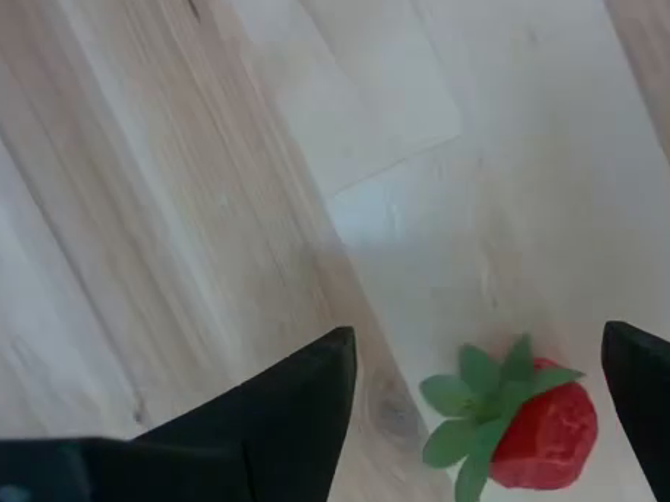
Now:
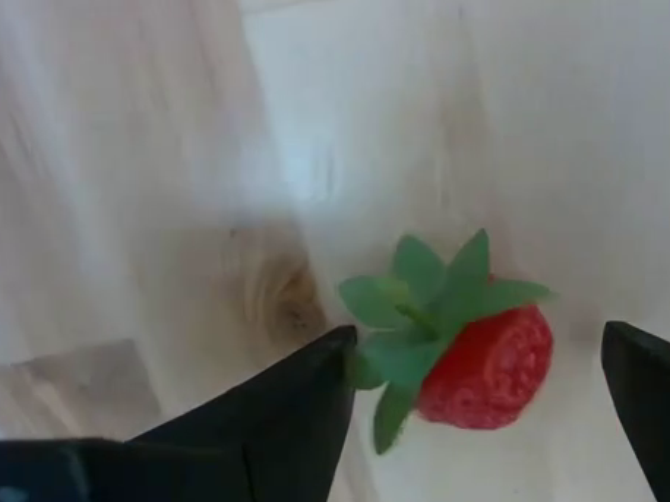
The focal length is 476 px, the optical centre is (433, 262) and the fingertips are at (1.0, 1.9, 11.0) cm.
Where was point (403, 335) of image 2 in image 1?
[470, 421]
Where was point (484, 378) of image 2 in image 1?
[542, 444]
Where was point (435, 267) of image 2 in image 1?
[490, 368]
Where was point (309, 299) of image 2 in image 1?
[402, 397]
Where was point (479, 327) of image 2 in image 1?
[532, 404]
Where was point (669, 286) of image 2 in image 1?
out of view
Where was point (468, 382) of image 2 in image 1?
[529, 450]
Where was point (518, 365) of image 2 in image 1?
[572, 433]
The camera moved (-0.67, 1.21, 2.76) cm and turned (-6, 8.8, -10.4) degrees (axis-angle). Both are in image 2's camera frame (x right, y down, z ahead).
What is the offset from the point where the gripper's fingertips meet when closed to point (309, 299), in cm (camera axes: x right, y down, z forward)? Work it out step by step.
Match in image 1: (402, 397)
Lens distortion: small
Without the rotation = (402, 397) rotated by (6, -8.8, 10.4) degrees = (309, 333)
Parallax in y = 333 - 299 = 34 px
Pixels from centre = 333 - 262 = 71 px
Depth = (focal length · move down - pixels from centre · move ahead) / parallax = (476 · 1.21 - 71 · 2.76) / 34 = (575.96 - 195.96) / 34 = 380 / 34 = 11.2 cm
Right of the camera = (x - centre x) · depth / focal length = (309 - 433) · 11.2 / 476 = -2.9 cm
Down from the camera = (y - centre y) · depth / focal length = (299 - 262) · 11.2 / 476 = 0.9 cm
Offset = (right, down, depth) - fingertips = (-2.9, 0.9, 11.2) - (1.0, 1.9, 11.0) = (-3.9, -1.0, 0.2) cm
Between the fingers? maybe
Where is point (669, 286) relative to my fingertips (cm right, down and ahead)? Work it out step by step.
Match in image 1: out of view, so can't triangulate
Depth by eye ≈ 11.1 cm
Right of the camera = (x - centre x) · depth / focal length = (669 - 433) · 11.1 / 476 = 5.5 cm
Down from the camera = (y - centre y) · depth / focal length = (286 - 262) · 11.1 / 476 = 0.6 cm
Offset = (right, down, depth) - fingertips = (5.5, 0.6, 11.1) - (1.0, 1.9, 11.0) = (4.5, -1.3, 0.1) cm
Between the fingers? maybe
